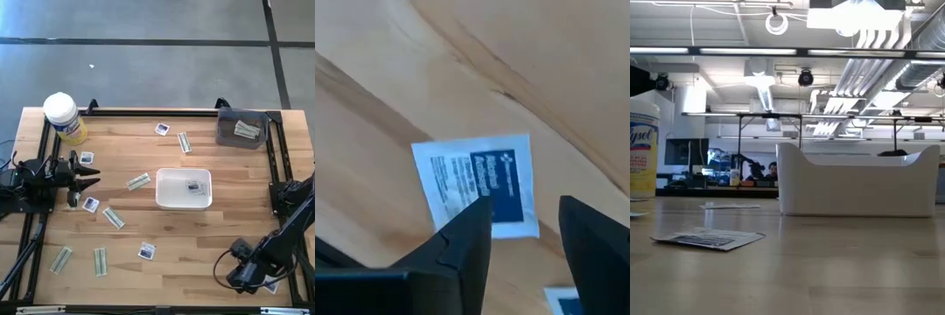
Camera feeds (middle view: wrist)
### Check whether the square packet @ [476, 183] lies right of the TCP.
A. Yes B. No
B

